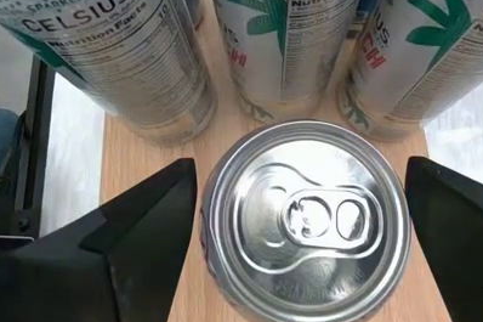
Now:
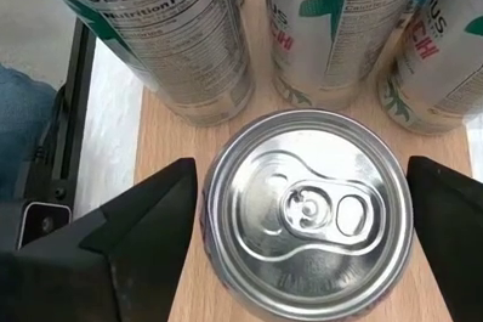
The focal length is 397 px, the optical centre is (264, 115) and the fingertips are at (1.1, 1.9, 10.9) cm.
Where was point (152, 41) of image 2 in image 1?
[101, 67]
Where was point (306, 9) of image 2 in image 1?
[253, 27]
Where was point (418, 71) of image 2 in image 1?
[370, 80]
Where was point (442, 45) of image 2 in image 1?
[388, 55]
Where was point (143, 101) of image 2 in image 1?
[106, 126]
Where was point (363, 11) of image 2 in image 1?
[307, 27]
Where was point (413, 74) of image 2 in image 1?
[366, 84]
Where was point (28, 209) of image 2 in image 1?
out of view
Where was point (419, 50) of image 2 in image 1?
[369, 60]
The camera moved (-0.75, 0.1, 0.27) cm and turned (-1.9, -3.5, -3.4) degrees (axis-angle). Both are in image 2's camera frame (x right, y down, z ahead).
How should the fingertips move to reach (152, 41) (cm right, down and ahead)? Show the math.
Same point in image 1: (101, 67)
Lens distortion: small
Without the rotation = (101, 67) rotated by (1.9, 3.5, 3.4) degrees = (131, 46)
Shift in x = 131 - 152 = -21 px
Pixels from centre = 131 - 264 = -133 px
Depth = (focal length * move right - pixels from centre * move ahead) / shift = (397 * (-0.75) - (-133) * 0.27) / (-21) = (-297.75 - (-35.91)) / (-21) = -261.84 / (-21) = 12.5 cm
Right of the camera = (x - centre x) * depth / focal length = (152 - 264) * 12.5 / 397 = -3.5 cm
Down from the camera = (y - centre y) * depth / focal length = (41 - 115) * 12.5 / 397 = -2.3 cm
From the fingertips = (right, down, depth) - fingertips = (-3.5, -2.3, 12.5) - (1.1, 1.9, 10.9) = (-4.6, -4.2, 1.6) cm
Would closing now pinch that exact spot? no
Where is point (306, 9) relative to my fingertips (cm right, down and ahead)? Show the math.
Same point in image 1: (253, 27)
Lens distortion: small
Without the rotation = (253, 27) rotated by (1.9, 3.5, 3.4) degrees = (283, 13)
Shift in x = 283 - 306 = -23 px
Pixels from centre = 283 - 264 = 19 px
Depth = (focal length * move right - pixels from centre * move ahead) / shift = (397 * (-0.75) - 19 * 0.27) / (-23) = (-297.75 - 5.13) / (-23) = -302.88 / (-23) = 13.2 cm
Right of the camera = (x - centre x) * depth / focal length = (306 - 264) * 13.2 / 397 = 1.4 cm
Down from the camera = (y - centre y) * depth / focal length = (9 - 115) * 13.2 / 397 = -3.5 cm
From the fingertips = (right, down, depth) - fingertips = (1.4, -3.5, 13.2) - (1.1, 1.9, 10.9) = (0.3, -5.4, 2.3) cm
Would closing now pinch that exact spot? no
